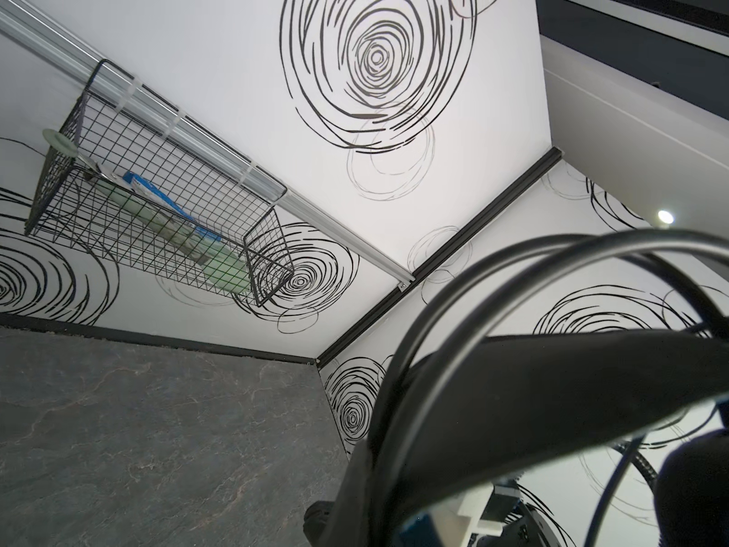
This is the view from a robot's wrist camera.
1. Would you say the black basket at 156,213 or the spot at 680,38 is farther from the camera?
the spot at 680,38
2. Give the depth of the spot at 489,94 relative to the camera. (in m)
0.605 m
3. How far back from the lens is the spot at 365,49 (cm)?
47.2 cm
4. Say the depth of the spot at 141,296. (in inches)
24.8 in
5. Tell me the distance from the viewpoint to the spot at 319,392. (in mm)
947 mm
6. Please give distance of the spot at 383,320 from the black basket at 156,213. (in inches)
29.5 in
